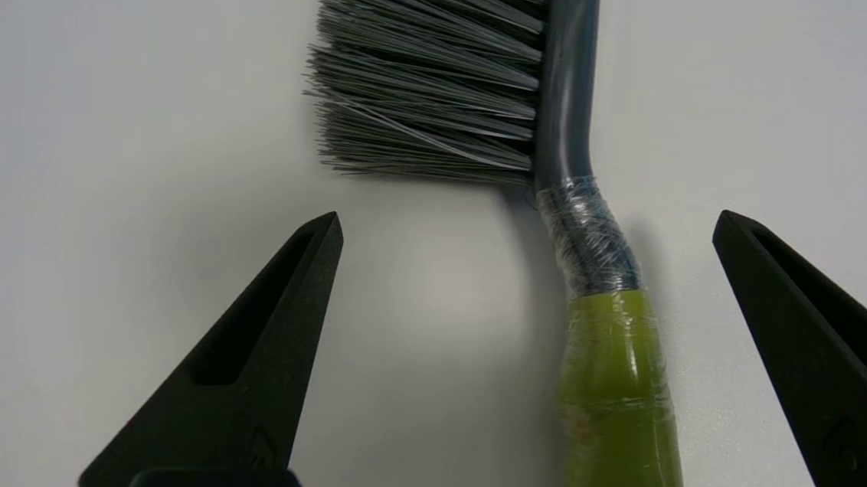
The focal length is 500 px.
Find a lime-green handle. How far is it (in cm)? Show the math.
Position in the image: (614, 397)
Endpoints: (559, 404), (669, 397)
Size in the image = sqrt((669 - 559)^2 + (404 - 397)^2) = 110 px
Physical size: about 2.6 cm
Distance from the camera = focal length * physical size / size in the image = 500 * 2.6 / 110 = 11.8 cm
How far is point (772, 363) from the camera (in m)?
0.097
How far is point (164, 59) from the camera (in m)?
0.176
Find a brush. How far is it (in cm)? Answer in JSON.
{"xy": [454, 50], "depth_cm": 12.7}
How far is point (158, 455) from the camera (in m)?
0.061
